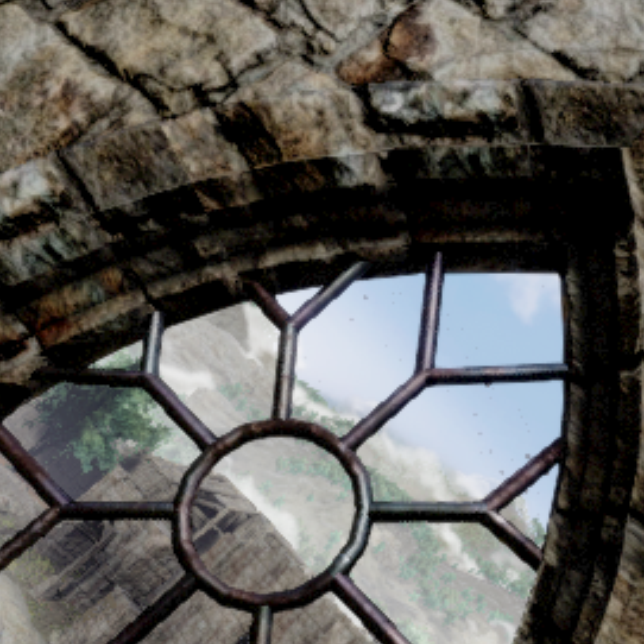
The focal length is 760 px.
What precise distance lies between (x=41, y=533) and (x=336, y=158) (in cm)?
114

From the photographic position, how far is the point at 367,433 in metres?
1.83

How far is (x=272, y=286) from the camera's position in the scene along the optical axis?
2146 mm

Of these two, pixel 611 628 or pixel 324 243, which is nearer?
pixel 611 628

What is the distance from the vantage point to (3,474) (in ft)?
177

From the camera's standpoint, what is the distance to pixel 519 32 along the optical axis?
2.14 m

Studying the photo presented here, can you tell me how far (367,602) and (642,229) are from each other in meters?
1.05

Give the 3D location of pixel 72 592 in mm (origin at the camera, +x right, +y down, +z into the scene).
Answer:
(-12935, 14371, 39787)

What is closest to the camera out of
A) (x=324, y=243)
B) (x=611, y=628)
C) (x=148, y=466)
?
(x=611, y=628)

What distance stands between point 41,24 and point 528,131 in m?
1.39

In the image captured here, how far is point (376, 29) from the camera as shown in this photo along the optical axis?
2.23 metres

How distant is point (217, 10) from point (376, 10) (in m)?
0.44

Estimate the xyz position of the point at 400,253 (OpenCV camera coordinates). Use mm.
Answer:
(216, -162, 2065)

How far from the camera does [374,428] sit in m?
1.84

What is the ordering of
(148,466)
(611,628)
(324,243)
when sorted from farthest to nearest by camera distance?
(148,466) > (324,243) > (611,628)

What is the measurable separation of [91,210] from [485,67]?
105 cm

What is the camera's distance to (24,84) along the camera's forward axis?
7.63ft

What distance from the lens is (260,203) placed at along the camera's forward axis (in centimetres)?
203

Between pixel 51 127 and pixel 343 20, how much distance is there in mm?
815

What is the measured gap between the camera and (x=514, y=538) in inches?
63.7

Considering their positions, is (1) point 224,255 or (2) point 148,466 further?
(2) point 148,466

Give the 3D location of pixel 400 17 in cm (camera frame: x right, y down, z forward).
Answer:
(23, -78, 224)
